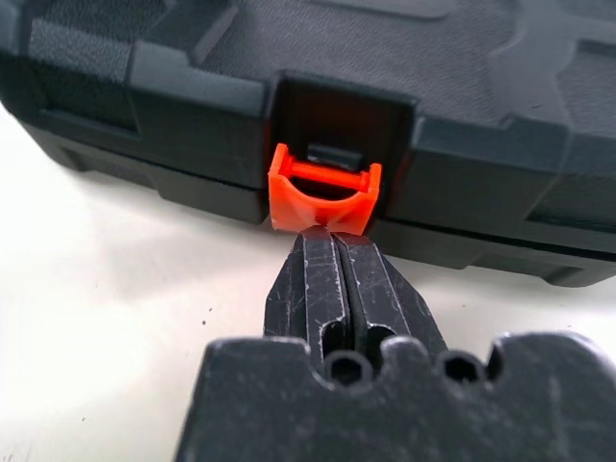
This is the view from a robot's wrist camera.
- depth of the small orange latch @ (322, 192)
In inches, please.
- ~3.6 inches.
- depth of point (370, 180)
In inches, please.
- ~3.4 inches.
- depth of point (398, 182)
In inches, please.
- ~3.5 inches.
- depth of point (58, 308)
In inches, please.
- ~4.6 inches.
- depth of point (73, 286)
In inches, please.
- ~4.7 inches.
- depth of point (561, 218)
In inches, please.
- ~3.6 inches.
